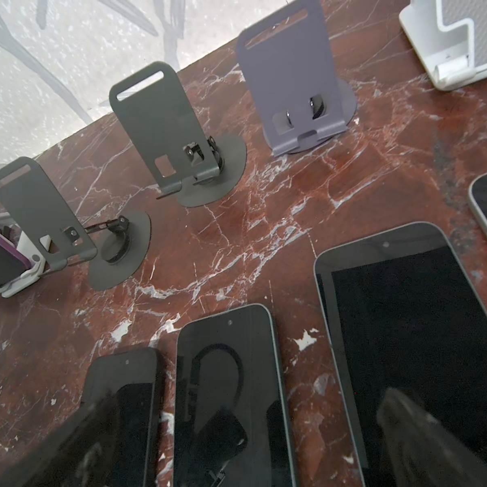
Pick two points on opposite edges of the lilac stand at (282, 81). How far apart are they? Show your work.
Actual size: about 5.8 cm
Endpoints: (251, 93), (333, 62)
Apparent size = sqrt((333 - 251)^2 + (93 - 62)^2) = 88 px
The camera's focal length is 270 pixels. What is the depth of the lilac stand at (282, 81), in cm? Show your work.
Depth = focal length * actual size / apparent size = 270 * 5.8 / 88 = 17.8 cm
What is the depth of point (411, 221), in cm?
16.6
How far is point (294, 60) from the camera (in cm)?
18.2
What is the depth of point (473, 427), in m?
0.111
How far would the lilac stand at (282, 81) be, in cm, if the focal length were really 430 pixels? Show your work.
Depth = focal length * actual size / apparent size = 430 * 5.8 / 88 = 28.3 cm
